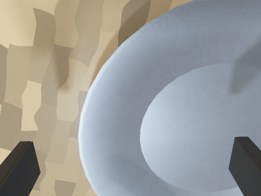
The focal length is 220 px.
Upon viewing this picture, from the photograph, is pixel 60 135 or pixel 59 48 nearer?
pixel 59 48

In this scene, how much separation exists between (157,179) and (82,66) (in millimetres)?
114

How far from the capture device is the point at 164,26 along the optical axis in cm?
12.6

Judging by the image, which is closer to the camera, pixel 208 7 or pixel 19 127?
pixel 208 7

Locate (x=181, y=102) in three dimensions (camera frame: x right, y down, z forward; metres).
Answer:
(0.037, 0.003, 0.162)

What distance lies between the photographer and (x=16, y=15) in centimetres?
14.3

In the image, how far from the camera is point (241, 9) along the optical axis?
0.404 feet

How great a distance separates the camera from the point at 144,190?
190 millimetres

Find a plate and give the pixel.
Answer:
[175, 103]

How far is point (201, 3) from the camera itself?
119mm

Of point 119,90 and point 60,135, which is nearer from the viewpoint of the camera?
point 119,90

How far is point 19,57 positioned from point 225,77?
0.144m

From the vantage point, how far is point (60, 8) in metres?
0.141

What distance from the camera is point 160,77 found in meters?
0.151

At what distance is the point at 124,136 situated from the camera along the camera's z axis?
0.555ft

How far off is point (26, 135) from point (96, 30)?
10.4 centimetres

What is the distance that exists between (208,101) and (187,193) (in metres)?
0.091

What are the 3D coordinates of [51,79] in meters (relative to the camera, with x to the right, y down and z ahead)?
(-0.057, -0.014, 0.160)
